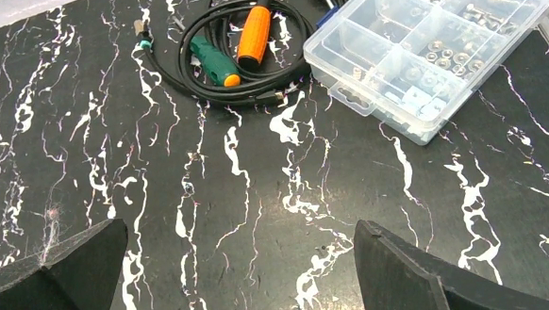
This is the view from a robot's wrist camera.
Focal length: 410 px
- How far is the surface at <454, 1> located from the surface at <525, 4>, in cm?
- 5 cm
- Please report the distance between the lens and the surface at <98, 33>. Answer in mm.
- 510 mm
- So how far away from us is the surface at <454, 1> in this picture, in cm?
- 37 cm
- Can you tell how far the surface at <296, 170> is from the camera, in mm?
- 358 mm
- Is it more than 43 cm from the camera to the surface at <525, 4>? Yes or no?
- No
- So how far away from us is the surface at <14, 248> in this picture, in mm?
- 384 mm
